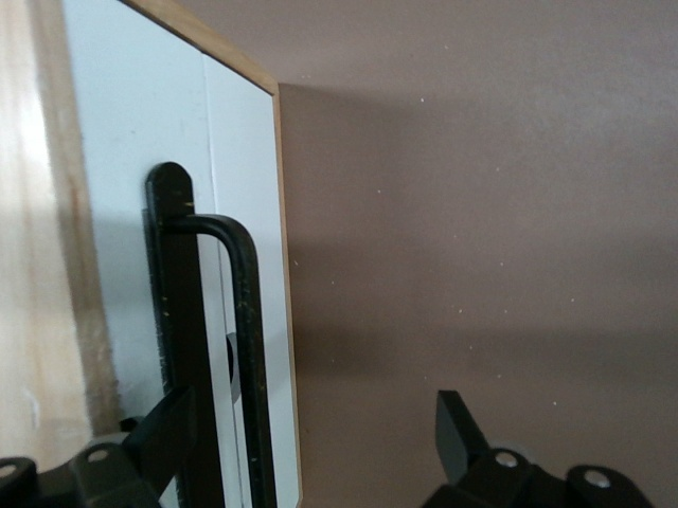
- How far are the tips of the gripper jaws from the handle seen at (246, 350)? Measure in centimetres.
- My estimate: 4 centimetres.
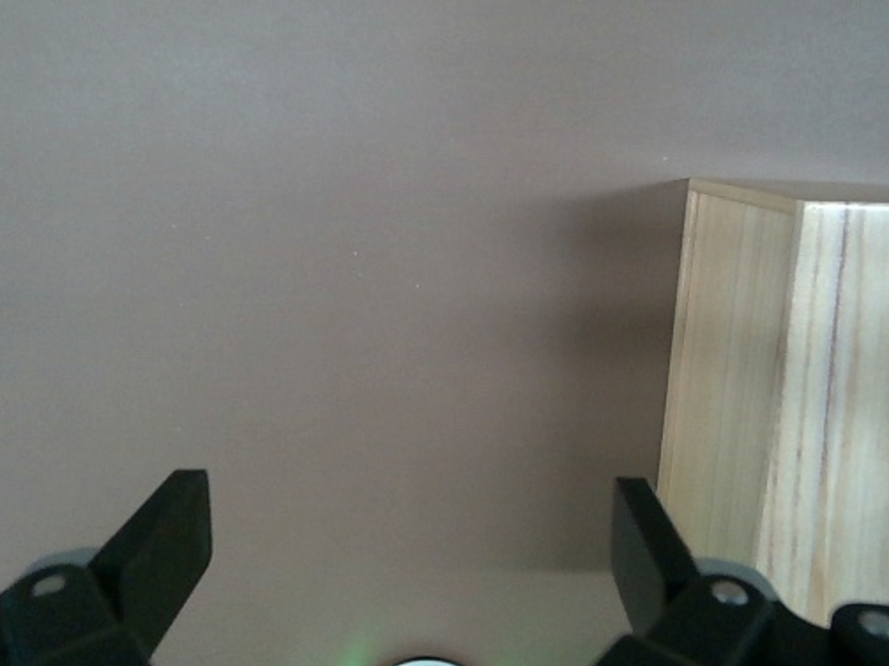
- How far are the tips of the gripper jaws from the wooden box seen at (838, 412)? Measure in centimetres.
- My estimate: 40 centimetres.
